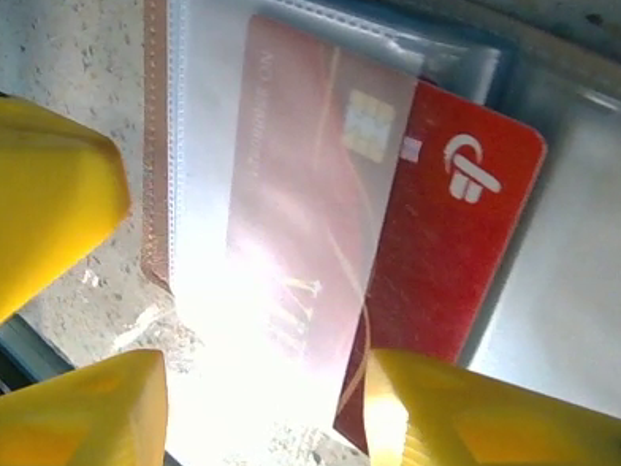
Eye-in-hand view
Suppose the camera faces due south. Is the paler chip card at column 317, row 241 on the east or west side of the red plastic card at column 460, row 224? East.
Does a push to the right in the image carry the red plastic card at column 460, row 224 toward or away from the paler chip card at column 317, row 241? Away from.
